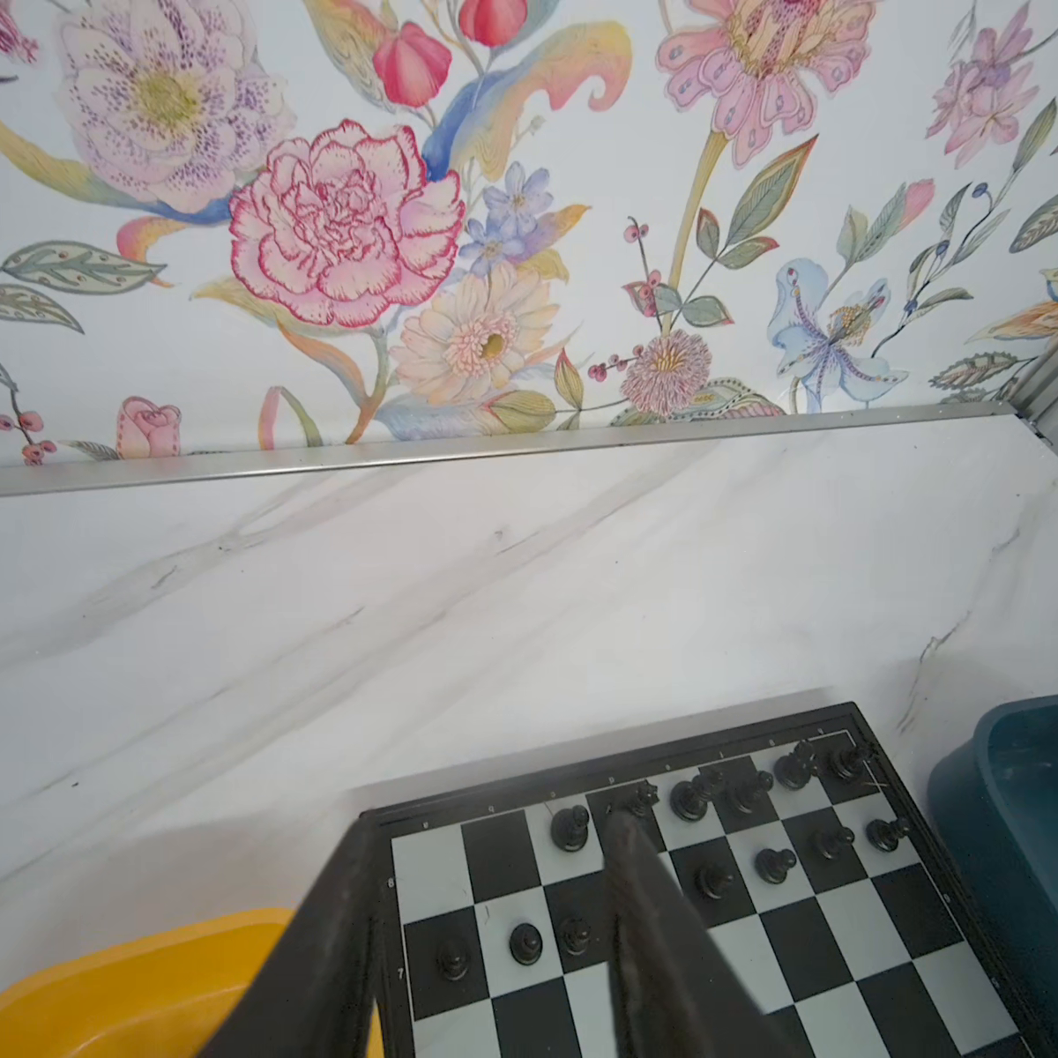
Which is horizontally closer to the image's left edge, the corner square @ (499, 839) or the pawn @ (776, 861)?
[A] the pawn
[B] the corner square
B
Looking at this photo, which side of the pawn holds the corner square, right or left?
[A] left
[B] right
A
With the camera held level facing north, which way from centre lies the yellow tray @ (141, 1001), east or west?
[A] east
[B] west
B
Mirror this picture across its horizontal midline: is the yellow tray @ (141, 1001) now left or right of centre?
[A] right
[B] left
B
